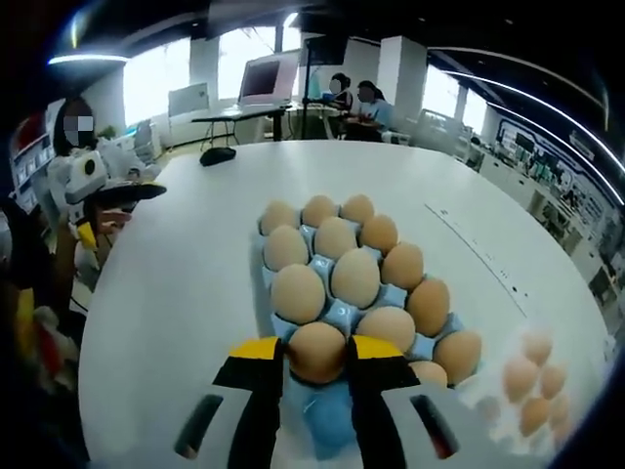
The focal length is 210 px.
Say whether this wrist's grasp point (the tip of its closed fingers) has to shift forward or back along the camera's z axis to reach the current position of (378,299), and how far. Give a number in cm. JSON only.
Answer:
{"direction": "forward", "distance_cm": 2.0}

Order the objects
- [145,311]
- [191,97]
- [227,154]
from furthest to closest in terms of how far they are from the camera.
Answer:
[191,97]
[227,154]
[145,311]

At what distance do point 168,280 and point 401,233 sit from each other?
1.021 feet

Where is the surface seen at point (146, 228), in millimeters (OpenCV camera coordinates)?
(-274, -22, 252)

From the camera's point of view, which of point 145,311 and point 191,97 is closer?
point 145,311

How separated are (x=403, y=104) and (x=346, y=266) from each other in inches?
178.24

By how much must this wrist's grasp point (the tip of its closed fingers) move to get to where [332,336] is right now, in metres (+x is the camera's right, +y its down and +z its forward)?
(-0.002, -0.001, -0.019)

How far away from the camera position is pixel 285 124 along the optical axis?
1927mm

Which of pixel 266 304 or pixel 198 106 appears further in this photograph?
pixel 198 106

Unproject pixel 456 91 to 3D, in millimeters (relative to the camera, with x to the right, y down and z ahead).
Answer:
(4122, -4394, 3715)

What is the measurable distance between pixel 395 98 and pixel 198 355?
14.638 feet

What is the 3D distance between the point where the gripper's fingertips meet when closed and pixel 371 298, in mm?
37

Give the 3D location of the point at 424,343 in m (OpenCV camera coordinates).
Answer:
(0.078, 0.073, 0.119)

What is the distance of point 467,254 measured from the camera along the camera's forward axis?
25.4cm

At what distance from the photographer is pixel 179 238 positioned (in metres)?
0.24

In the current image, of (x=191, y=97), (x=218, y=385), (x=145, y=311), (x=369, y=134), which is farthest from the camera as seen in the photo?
(x=191, y=97)

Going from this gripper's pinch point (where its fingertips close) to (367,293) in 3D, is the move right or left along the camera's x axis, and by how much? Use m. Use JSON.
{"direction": "right", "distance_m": 0.027}

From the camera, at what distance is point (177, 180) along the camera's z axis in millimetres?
378

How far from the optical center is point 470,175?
1.966 ft

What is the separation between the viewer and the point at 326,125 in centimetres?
196.7

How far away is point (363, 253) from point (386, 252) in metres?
0.04

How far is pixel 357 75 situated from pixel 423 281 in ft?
17.24

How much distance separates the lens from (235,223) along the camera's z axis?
271mm

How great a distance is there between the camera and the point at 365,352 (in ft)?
0.31

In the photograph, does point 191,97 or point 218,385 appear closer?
point 218,385

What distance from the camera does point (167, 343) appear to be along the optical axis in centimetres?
13.6

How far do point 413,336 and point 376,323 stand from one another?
0.092 feet
